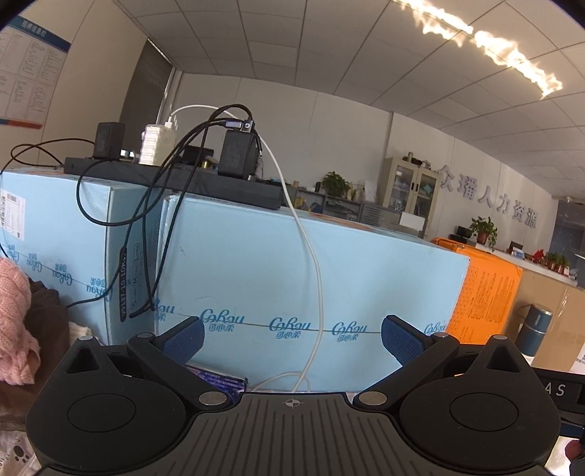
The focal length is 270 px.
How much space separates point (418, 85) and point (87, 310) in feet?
11.119

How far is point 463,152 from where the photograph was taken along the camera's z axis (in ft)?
11.933

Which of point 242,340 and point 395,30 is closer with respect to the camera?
point 242,340

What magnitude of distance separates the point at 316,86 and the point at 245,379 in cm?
394.7

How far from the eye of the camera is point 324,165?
370.6 centimetres

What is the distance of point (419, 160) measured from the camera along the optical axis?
3474mm

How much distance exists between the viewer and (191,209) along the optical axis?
275mm

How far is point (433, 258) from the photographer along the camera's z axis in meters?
0.366

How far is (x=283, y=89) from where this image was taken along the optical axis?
11.466ft

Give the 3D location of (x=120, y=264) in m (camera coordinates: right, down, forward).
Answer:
(-0.218, 0.015, 0.294)

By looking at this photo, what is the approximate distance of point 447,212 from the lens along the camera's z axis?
12.533 ft

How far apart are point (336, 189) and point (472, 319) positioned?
10.961 feet

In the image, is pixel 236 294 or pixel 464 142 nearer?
pixel 236 294

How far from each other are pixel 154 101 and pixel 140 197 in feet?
12.518

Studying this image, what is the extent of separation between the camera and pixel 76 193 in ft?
0.788

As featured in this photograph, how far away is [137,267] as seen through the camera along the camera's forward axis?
360 millimetres

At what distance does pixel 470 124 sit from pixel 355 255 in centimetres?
389.2

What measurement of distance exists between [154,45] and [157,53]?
171 mm

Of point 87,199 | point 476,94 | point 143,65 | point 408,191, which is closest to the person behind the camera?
point 87,199

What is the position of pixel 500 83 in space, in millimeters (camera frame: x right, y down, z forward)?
(1969, -1611, 1657)

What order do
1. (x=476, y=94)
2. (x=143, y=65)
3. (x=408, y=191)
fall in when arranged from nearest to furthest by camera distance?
(x=476, y=94) < (x=143, y=65) < (x=408, y=191)

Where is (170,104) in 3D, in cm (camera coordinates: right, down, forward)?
(-186.2, -223.6, 339.0)

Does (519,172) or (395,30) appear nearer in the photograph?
(395,30)
